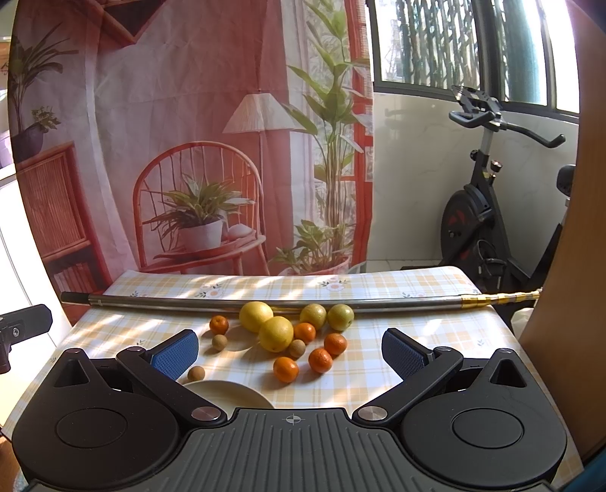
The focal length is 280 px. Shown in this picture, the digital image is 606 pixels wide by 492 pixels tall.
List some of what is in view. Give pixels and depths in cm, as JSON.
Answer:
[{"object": "white plate", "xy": [227, 391], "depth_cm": 35.9}]

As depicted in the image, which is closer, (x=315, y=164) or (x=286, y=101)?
(x=286, y=101)

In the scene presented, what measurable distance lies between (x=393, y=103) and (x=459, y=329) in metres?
1.245

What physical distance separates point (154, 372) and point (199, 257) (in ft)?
2.680

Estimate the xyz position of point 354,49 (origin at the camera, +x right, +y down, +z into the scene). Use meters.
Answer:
(0.234, -0.782, 0.794)

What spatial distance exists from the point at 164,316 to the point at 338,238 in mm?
757

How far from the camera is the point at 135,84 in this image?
0.547 metres

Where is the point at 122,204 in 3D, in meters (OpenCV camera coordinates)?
(-0.463, -0.164, 0.672)

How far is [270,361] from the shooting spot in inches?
16.95

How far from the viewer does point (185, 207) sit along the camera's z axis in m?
0.771

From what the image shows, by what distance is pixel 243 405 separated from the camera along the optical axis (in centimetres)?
34.8

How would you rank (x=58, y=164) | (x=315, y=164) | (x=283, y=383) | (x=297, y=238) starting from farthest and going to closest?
(x=297, y=238) > (x=315, y=164) > (x=58, y=164) > (x=283, y=383)

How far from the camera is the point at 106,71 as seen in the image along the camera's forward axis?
48.7 cm

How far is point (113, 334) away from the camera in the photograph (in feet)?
1.592

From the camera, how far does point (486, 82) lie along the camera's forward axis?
1106 mm

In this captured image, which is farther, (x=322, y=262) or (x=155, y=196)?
(x=322, y=262)

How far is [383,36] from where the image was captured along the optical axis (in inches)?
43.88

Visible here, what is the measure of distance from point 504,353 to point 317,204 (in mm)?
968
